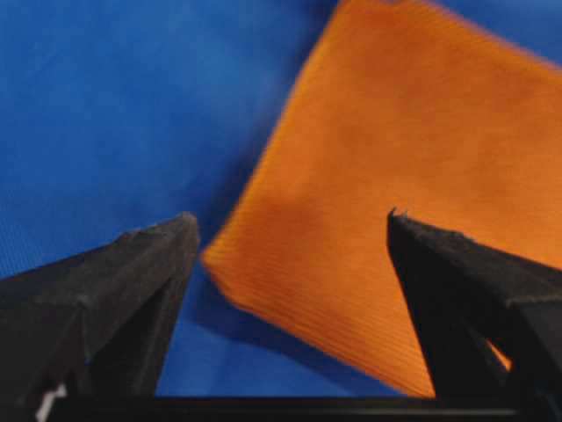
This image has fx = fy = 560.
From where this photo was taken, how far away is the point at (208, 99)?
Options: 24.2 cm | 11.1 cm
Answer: 24.2 cm
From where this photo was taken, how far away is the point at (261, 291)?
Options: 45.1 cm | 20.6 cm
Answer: 20.6 cm
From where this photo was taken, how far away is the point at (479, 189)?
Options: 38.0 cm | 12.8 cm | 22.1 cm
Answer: 22.1 cm
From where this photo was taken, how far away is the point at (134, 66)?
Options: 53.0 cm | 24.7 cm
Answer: 24.7 cm
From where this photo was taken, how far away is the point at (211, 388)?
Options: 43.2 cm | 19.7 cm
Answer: 19.7 cm
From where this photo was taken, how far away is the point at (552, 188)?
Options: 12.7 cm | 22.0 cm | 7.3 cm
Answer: 22.0 cm
